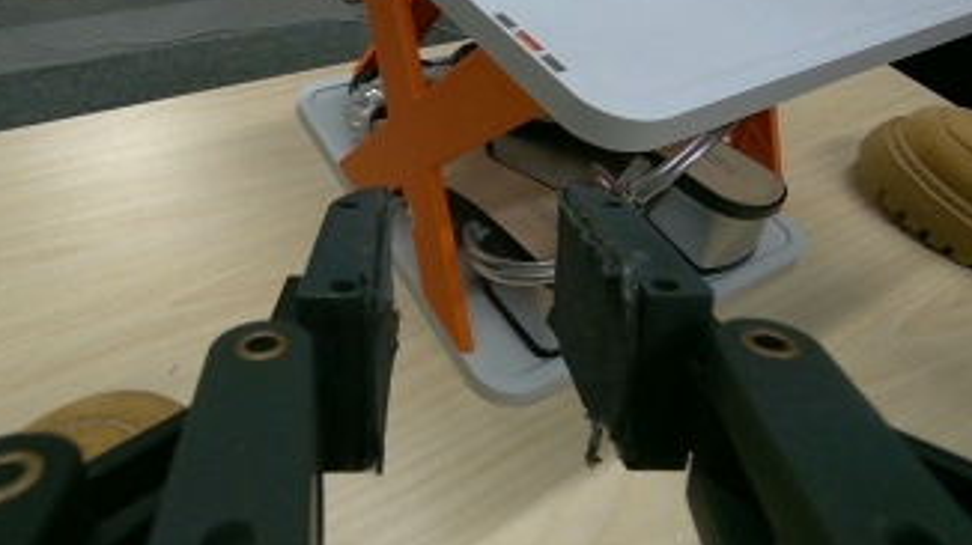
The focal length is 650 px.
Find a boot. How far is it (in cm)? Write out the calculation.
Position in the image: (955, 165)
Opposite edges: (957, 108), (957, 260)
Span in pixels = 260 − 108 = 152 px
Actual span ≈ 9.7 cm
Depth = focal length × actual span ÷ span in pixels = 650 × 9.7 ÷ 152 = 41.5 cm
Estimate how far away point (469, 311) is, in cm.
32.8
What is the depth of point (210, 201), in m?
0.38
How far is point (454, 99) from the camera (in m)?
0.25
